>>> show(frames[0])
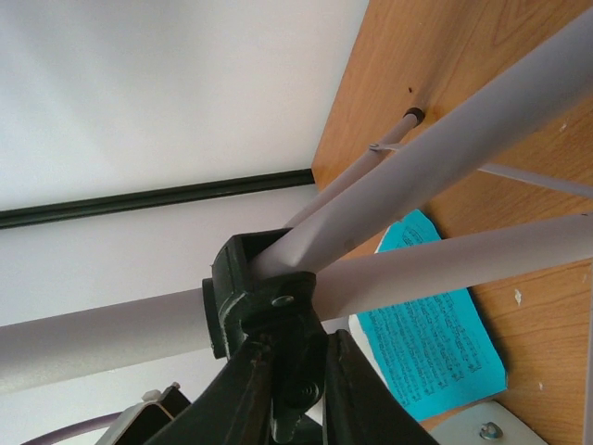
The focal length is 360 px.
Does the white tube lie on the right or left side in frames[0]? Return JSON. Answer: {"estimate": "right"}
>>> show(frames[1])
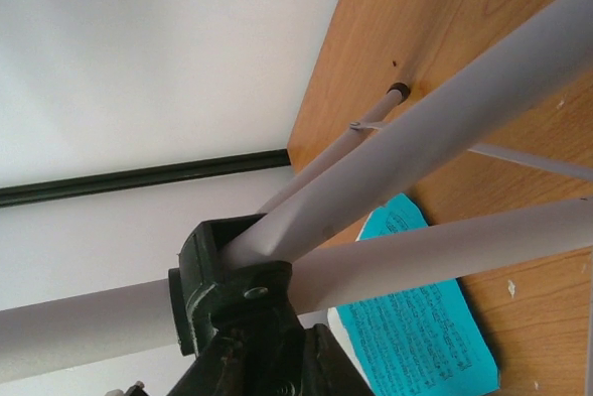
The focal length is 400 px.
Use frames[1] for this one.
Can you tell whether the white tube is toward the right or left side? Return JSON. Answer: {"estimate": "right"}
